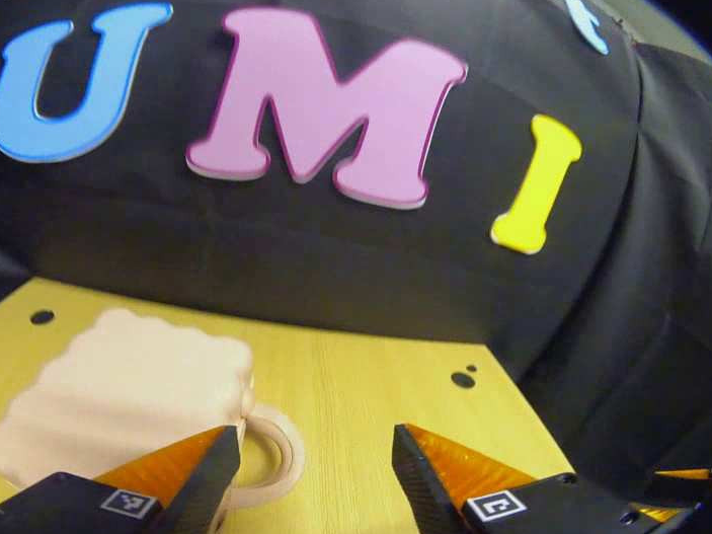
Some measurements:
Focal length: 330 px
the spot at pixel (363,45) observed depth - 13.2 in
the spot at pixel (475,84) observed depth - 15.3 in
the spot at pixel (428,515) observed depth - 3.0 in
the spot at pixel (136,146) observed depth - 14.0 in
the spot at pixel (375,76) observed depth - 14.4 in
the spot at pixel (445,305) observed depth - 24.2 in
